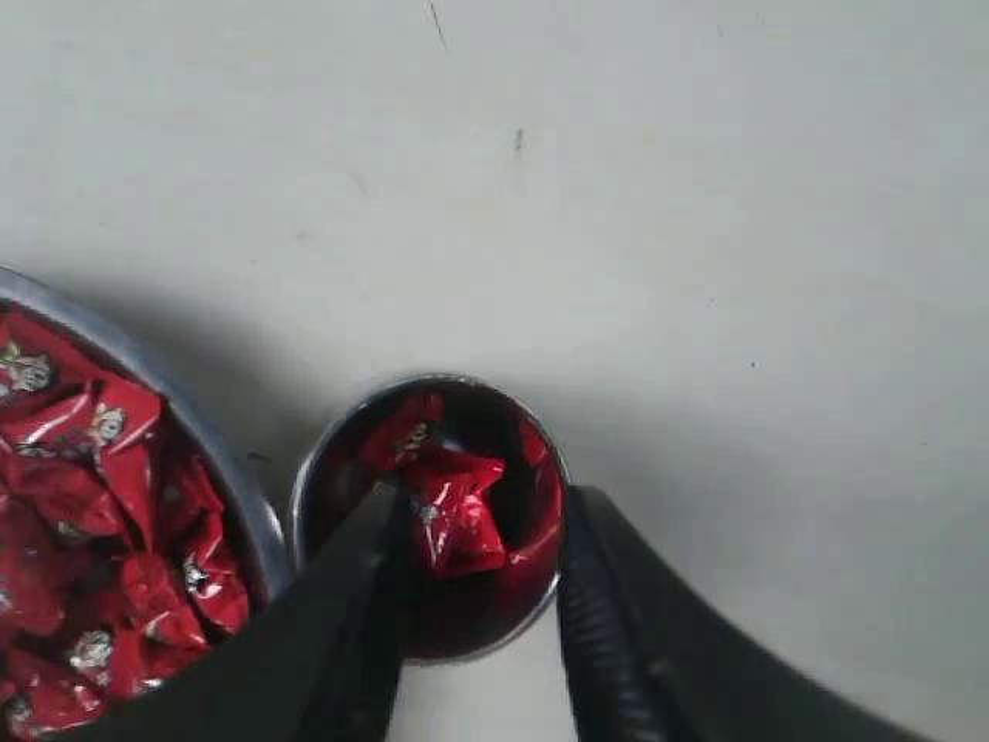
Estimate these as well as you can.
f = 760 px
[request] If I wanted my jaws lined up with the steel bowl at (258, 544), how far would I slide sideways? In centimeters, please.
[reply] 6.2 cm to the left to line up with the steel bowl at (258, 544).
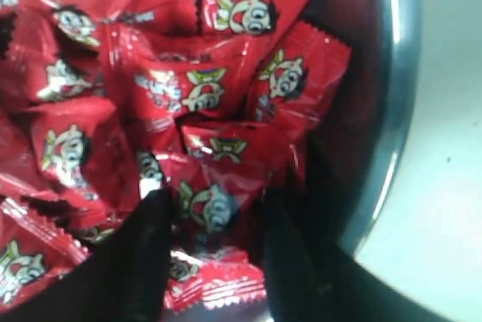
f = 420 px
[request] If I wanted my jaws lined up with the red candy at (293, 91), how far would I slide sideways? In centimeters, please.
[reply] 2.0 cm to the right to line up with the red candy at (293, 91).
